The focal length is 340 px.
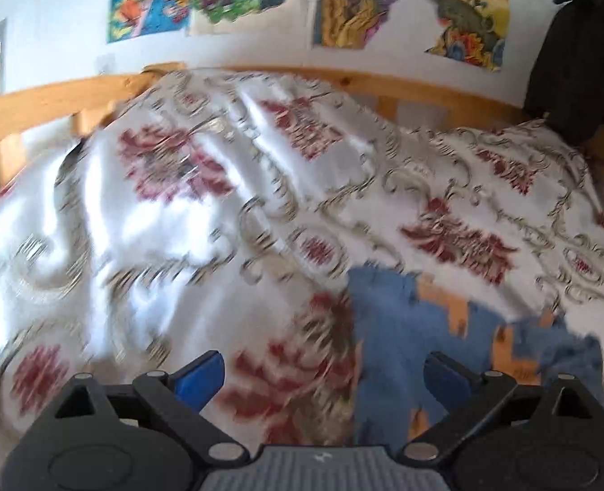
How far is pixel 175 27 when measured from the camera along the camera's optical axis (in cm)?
68.2

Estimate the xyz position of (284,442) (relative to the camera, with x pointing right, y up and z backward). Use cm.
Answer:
(-1.2, -11.1, -16.5)

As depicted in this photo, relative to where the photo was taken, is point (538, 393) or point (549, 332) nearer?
point (538, 393)

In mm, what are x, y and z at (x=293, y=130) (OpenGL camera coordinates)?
(-15, 178, -496)

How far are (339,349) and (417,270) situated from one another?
0.503ft

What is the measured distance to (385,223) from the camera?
1.438ft

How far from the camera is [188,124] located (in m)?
0.445

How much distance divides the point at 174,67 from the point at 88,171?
1.783ft

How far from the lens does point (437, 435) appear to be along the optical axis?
59mm

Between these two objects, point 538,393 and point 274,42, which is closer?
point 538,393

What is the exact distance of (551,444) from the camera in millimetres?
46

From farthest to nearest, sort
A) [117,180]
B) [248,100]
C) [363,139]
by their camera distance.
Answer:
[363,139]
[248,100]
[117,180]

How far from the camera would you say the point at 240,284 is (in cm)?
28.5

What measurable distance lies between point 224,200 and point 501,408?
0.329m

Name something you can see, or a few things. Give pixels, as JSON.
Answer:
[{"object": "wood rail", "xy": [42, 93]}, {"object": "dark garment", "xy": [591, 66]}]

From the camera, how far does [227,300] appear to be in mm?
265

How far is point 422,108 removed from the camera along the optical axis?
0.744 meters

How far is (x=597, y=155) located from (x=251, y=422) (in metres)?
0.947
